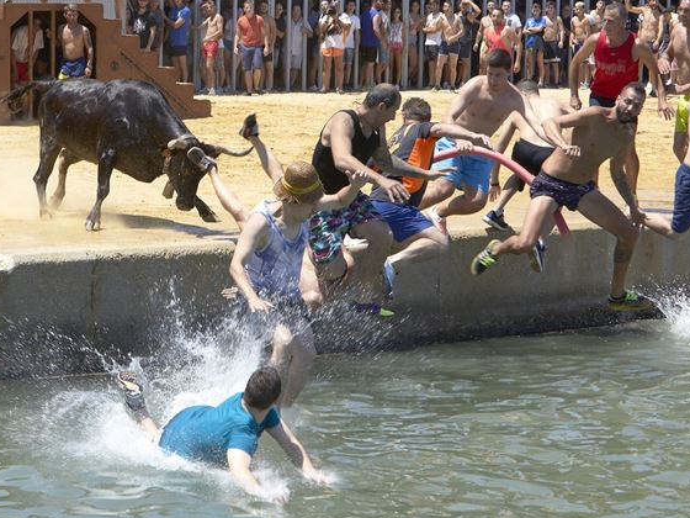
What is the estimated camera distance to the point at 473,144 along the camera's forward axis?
12.0 meters

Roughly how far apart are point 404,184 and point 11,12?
33.6 ft

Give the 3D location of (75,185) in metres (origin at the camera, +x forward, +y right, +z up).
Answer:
(15.90, -2.73, 0.74)

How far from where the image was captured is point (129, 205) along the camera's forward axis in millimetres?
14568

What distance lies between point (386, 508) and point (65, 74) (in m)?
12.7

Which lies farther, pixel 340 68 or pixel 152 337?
pixel 340 68

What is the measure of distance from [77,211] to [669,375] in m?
5.66

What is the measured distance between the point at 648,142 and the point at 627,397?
10.5 meters

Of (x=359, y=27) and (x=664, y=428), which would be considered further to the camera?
(x=359, y=27)

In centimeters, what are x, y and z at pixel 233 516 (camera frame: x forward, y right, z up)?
(797, -57, -130)

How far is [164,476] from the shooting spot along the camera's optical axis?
8537 mm

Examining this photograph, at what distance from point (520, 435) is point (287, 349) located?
1.73 metres

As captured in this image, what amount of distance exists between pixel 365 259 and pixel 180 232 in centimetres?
185

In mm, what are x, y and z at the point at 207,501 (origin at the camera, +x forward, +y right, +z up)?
(8178, -715, -1260)

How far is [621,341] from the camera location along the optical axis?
504 inches

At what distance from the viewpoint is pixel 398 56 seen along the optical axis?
1099 inches

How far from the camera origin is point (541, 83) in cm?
2929

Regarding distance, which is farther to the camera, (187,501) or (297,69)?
(297,69)

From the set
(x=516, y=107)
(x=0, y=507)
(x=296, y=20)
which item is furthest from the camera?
(x=296, y=20)

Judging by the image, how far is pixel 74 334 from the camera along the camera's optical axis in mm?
10903

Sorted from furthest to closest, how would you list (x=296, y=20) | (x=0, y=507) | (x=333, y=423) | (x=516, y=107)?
(x=296, y=20), (x=516, y=107), (x=333, y=423), (x=0, y=507)

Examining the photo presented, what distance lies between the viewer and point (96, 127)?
43.4 ft

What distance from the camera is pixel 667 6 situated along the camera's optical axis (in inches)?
1246
